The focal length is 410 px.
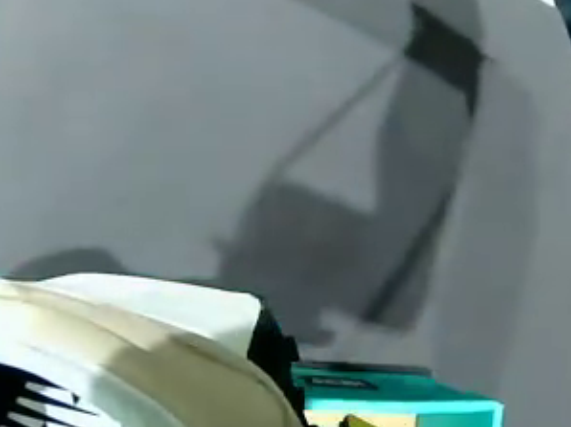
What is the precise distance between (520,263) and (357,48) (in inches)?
12.63

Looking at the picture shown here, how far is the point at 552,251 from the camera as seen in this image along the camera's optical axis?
1.386ft

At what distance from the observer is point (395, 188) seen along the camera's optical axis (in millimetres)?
419

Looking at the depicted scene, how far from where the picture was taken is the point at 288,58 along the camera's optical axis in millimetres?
446

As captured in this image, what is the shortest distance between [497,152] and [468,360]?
0.254m

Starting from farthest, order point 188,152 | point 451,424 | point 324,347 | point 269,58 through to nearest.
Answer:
point 269,58, point 188,152, point 324,347, point 451,424

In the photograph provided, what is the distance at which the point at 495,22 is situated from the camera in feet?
1.671

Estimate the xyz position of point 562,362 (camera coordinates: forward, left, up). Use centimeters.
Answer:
(38.8, -33.9, -17.5)

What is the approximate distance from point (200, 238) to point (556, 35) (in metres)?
0.643

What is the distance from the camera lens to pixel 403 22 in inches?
18.96

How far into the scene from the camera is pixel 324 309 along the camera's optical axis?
14.97 inches

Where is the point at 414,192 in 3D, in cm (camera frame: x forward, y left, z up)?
(42.0, -13.7, 2.5)

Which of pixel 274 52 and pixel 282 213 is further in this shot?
pixel 274 52

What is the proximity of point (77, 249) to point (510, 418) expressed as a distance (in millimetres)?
506

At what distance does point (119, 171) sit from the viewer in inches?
15.58

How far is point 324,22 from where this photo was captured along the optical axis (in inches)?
18.36

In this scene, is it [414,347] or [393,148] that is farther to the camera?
[393,148]
